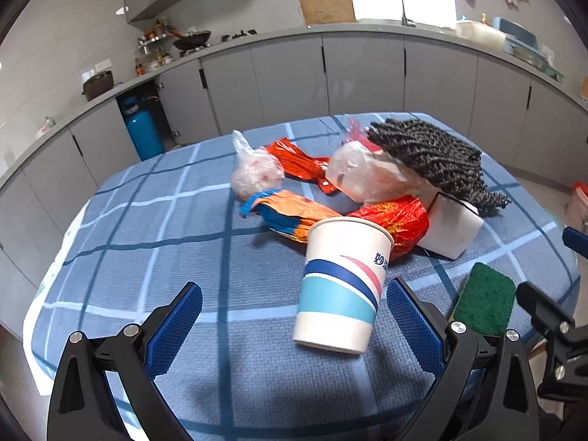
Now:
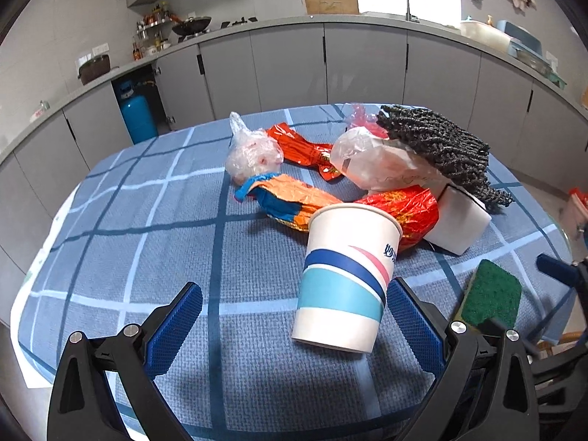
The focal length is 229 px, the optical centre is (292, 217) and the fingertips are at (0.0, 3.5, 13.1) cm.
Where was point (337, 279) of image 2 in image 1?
[331, 286]
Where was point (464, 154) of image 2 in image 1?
[452, 163]
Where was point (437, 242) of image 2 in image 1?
[430, 247]
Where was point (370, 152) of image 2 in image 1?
[362, 167]
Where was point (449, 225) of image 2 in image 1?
[441, 231]
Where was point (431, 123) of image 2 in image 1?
[421, 133]
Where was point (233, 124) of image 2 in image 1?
[235, 142]
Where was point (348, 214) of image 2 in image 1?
[341, 227]
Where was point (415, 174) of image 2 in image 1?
[407, 185]
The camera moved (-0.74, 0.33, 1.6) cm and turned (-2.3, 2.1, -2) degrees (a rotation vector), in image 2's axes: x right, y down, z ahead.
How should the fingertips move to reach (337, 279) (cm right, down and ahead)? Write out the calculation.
In image 1: (331, 286)
Lens distortion: small
Without the rotation = (331, 286) rotated by (2.3, -2.1, 2) degrees = (320, 277)
Disparity in x = 320 − 337 = -17 px
Pixels from centre = 320 − 292 = 28 px
Depth = (focal length × move right − pixels from centre × move ahead) ÷ disparity = (229 × (-0.74) − 28 × 1.6) ÷ (-17) = (-169.46 − 44.8) ÷ (-17) = -214.26 ÷ (-17) = 12.6 cm
Right of the camera ≈ 2.6 cm
Down from the camera ≈ 3.5 cm
From the fingertips = (right, down, depth) − fingertips = (2.6, 3.5, 12.6) − (0.0, 3.5, 13.1) = (2.6, 0.0, -0.5) cm
Is that point where the fingertips would close? maybe
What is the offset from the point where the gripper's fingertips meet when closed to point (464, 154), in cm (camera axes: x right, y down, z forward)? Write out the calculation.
In image 1: (452, 163)
Lens distortion: too large to triangulate
Estimated depth ≈ 13.6 cm
Right of the camera ≈ 13.5 cm
Down from the camera ≈ -5.0 cm
From the fingertips = (right, down, depth) − fingertips = (13.5, -5.0, 13.6) − (0.0, 3.5, 13.1) = (13.5, -8.5, 0.5) cm
Is that point where the fingertips would close? no
